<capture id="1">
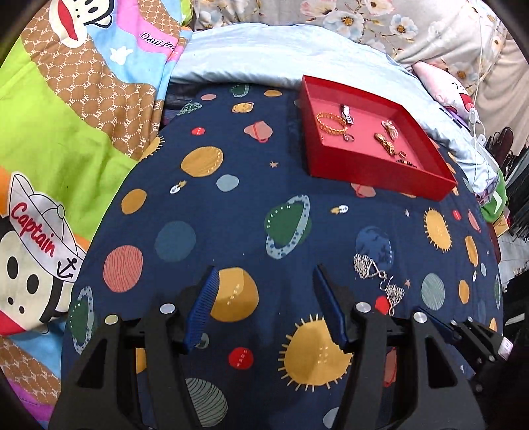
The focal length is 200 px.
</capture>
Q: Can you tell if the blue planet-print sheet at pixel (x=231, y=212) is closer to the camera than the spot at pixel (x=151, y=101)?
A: Yes
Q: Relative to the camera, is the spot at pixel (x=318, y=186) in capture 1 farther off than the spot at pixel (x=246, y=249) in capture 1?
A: Yes
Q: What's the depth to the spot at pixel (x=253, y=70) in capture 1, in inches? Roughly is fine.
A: 13
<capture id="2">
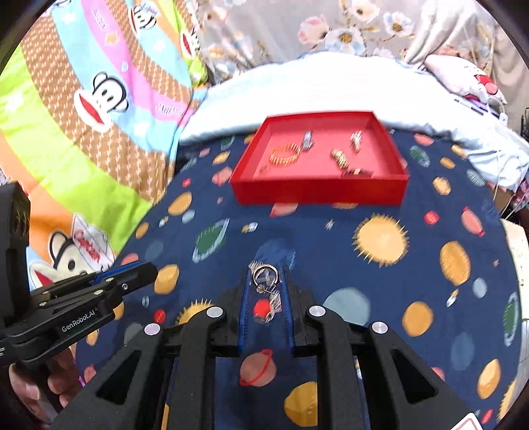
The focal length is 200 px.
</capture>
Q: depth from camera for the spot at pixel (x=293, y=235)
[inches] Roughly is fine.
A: 10
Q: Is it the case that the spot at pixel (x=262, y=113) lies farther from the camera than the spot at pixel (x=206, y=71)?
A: No
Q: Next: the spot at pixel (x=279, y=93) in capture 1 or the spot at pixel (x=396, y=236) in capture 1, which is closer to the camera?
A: spot at pixel (x=396, y=236) in capture 1
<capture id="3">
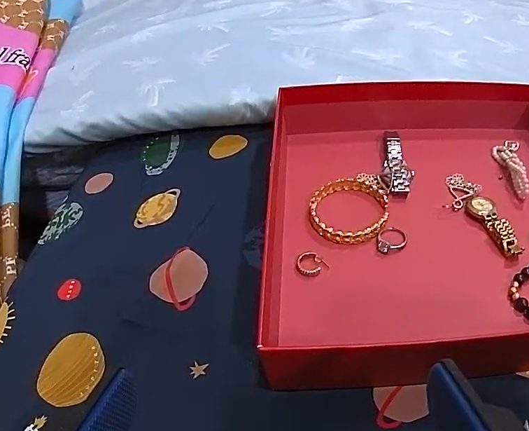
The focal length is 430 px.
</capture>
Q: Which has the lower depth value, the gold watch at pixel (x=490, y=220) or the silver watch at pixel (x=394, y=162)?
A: gold watch
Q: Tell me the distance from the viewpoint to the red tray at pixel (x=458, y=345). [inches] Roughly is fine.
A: 7
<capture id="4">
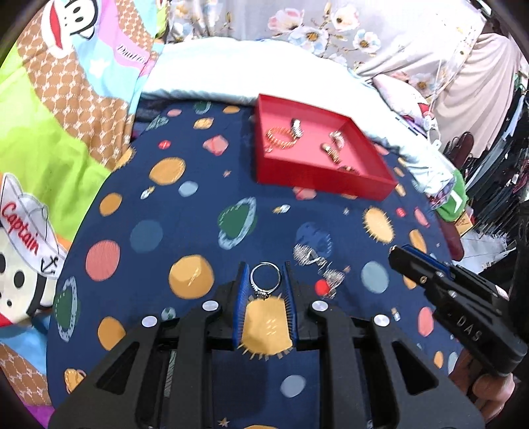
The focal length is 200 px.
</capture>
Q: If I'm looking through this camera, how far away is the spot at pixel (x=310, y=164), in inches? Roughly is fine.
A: 10
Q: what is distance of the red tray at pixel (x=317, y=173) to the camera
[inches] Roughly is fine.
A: 11
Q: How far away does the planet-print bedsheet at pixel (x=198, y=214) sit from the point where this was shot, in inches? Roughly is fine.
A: 9
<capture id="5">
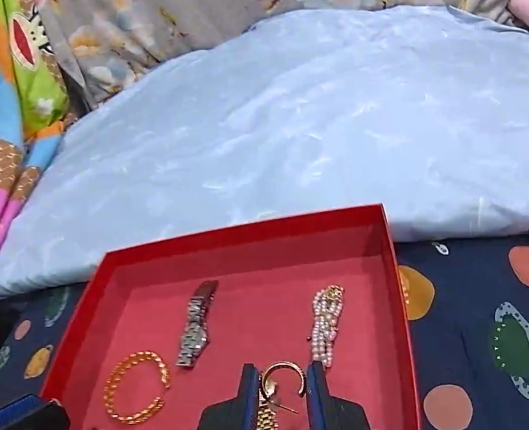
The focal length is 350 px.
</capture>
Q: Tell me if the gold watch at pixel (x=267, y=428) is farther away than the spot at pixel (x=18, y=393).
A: No
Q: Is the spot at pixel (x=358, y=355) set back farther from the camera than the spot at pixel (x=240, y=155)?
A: No
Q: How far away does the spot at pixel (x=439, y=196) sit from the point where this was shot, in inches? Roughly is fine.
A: 10
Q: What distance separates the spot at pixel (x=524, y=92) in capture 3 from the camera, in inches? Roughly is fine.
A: 13
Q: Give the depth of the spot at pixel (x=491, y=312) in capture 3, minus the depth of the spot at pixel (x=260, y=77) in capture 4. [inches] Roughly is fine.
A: -11
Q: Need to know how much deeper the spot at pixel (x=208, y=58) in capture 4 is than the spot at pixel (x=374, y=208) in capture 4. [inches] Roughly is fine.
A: 9
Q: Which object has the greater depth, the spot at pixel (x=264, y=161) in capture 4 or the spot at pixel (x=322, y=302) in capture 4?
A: spot at pixel (x=264, y=161) in capture 4
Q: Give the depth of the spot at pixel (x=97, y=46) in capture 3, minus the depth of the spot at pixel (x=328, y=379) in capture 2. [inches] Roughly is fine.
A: 19
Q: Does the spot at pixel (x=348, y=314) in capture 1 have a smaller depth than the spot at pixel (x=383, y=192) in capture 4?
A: Yes
